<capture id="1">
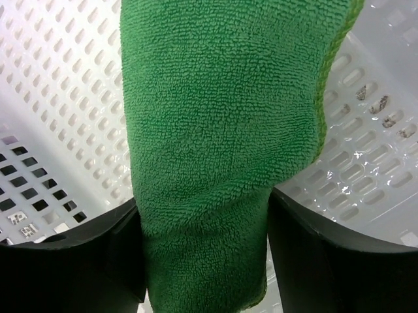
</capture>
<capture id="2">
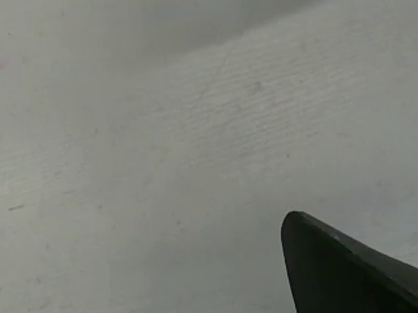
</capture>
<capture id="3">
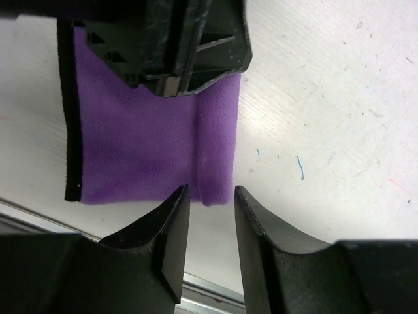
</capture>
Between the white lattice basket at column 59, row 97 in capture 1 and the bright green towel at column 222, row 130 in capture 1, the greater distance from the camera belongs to the white lattice basket.
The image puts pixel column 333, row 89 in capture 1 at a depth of 14.0 cm.
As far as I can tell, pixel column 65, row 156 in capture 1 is 21.4 cm from the camera.
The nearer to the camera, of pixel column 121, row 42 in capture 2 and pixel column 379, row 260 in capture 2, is pixel column 379, row 260 in capture 2.
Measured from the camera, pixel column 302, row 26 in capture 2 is 26.9 cm away.
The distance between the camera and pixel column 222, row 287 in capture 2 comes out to 27.1 cm.
